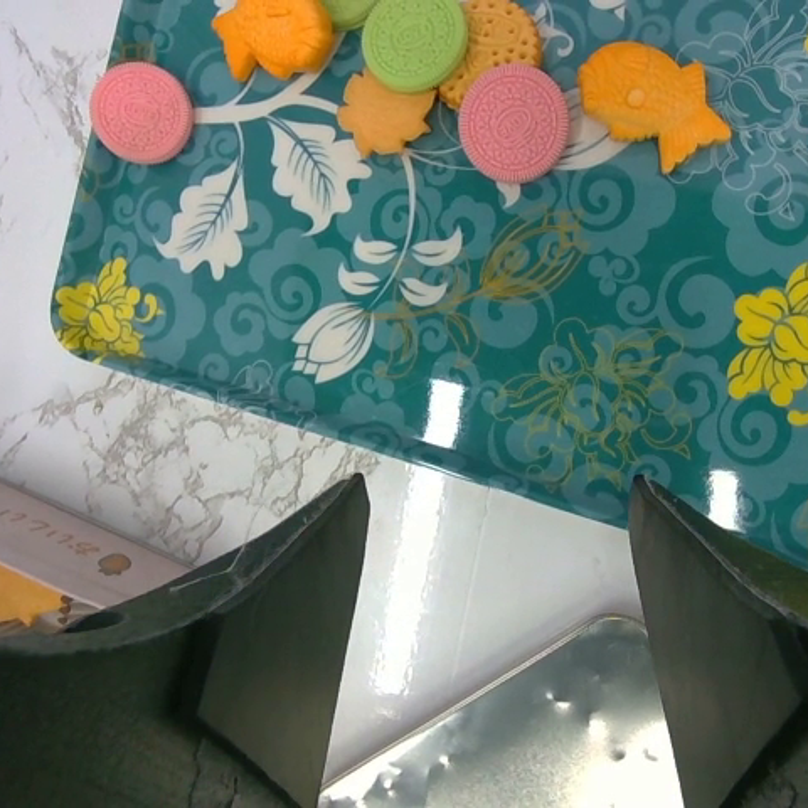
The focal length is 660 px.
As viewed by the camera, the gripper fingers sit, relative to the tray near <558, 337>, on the left.
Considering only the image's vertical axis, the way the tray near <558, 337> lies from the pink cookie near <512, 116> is down.
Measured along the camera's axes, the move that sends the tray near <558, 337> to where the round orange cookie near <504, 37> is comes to 22 mm to the left, 121 mm up and 8 mm back.
